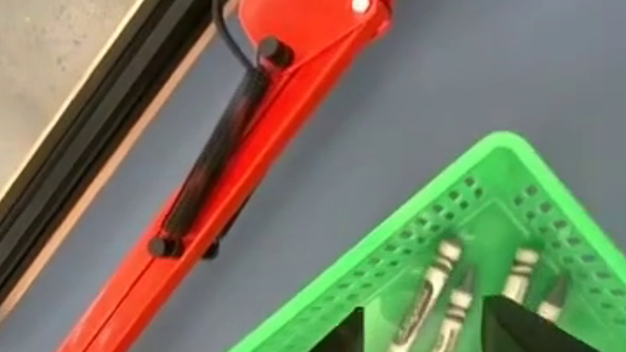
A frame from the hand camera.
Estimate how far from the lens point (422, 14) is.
It's 23.7 centimeters away.
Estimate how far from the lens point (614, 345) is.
It's 20.0 centimeters away.
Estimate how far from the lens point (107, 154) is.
It's 27.3 centimeters away.
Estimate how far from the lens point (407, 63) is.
It's 23.8 centimeters away.
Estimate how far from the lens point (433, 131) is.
It's 23.3 centimeters away.
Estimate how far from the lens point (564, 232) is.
It's 17.3 centimeters away.
